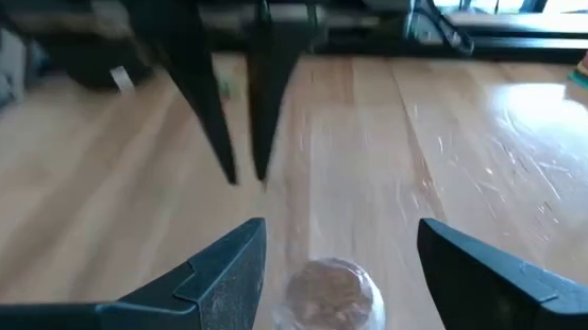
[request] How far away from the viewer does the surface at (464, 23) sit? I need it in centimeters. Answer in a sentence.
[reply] In this image, the depth of the surface at (464, 23) is roughly 43 centimetres.
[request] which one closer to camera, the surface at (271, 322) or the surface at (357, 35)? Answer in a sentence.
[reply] The surface at (271, 322) and the surface at (357, 35) differ in depth, and the closer of them is the surface at (271, 322).
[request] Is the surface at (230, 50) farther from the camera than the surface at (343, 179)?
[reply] yes
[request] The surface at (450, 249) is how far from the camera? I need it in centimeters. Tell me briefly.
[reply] The scene depth at the surface at (450, 249) is 8 centimetres.
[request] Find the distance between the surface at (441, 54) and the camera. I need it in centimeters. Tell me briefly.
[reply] The scene depth at the surface at (441, 54) is 40 centimetres.
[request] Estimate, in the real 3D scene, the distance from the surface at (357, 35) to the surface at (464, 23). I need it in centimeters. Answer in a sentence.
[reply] Measured in 3D, the distance from the surface at (357, 35) to the surface at (464, 23) is 15 centimetres.
